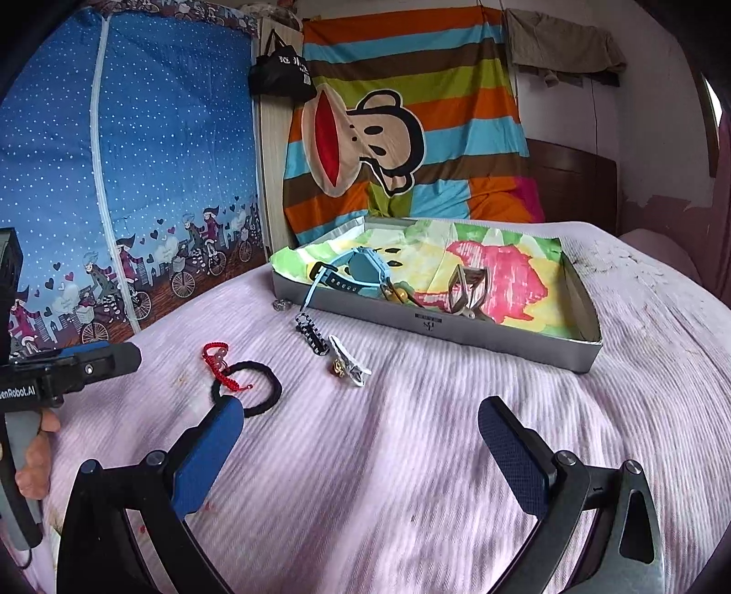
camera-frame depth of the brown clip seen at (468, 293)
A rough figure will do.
approximately 0.22m
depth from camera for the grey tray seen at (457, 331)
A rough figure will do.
approximately 0.23m
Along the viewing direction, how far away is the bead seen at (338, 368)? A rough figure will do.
approximately 0.21m
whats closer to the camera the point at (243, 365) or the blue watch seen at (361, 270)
the point at (243, 365)
